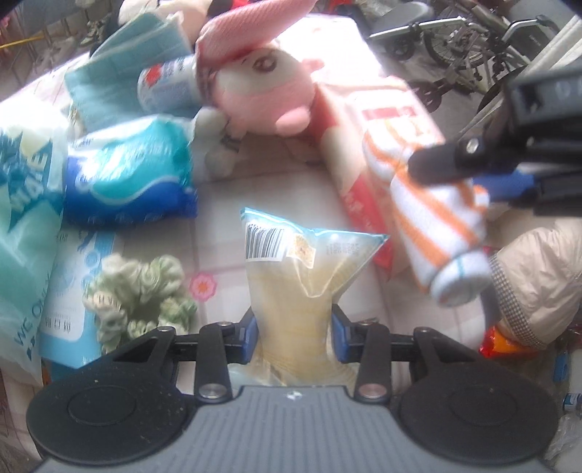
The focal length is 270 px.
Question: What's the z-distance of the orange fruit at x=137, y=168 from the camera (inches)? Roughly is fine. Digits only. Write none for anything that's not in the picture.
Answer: none

